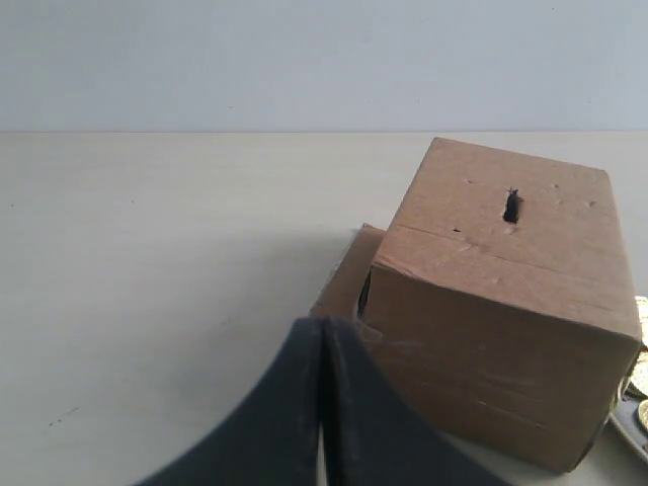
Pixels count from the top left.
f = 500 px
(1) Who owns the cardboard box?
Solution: The photo can't show who owns it.
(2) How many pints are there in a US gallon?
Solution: Eight pints
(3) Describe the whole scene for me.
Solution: A brown cardboard box sits on a pale, mostly empty surface, with a small dark hole or mark on its top. Part of a grey item holding round, light-coloured things shows at the right edge. A dark, blurry shape, probably the gripper, pokes in from the bottom, and a plain pale wall is behind.
(4) How far off is the box at (506, 294) from whoever took this picture? A rough figure will do. Spell it out.
Solution: twenty-five centimetres
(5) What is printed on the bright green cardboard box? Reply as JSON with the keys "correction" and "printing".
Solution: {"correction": "The cardboard box is brown, not bright green.", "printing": "No printing can be seen on it."}
